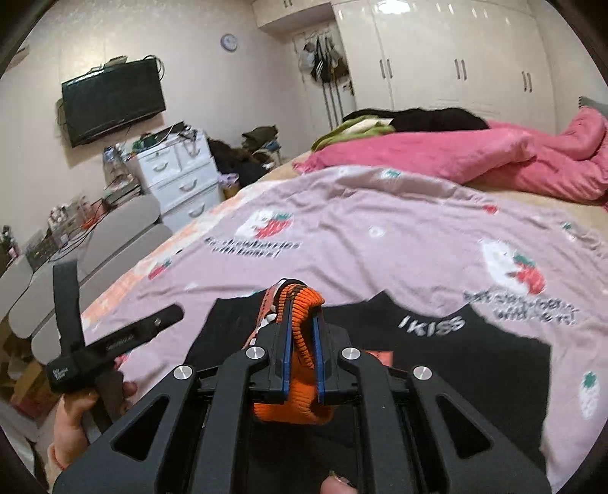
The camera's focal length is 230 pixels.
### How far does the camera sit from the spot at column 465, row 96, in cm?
Its depth is about 149.2 cm.

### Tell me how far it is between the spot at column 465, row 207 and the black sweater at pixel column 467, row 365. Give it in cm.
Roughly 44.6 cm.

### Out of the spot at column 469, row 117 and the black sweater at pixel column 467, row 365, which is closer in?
The black sweater at pixel column 467, row 365 sits closer.

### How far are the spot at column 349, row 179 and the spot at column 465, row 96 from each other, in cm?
The distance is about 217.9 cm.

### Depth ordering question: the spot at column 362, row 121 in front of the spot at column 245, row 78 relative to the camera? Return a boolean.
True

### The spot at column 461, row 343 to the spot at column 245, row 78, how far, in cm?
approx 276.6 cm

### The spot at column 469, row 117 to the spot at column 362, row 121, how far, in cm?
It's about 53.2 cm.

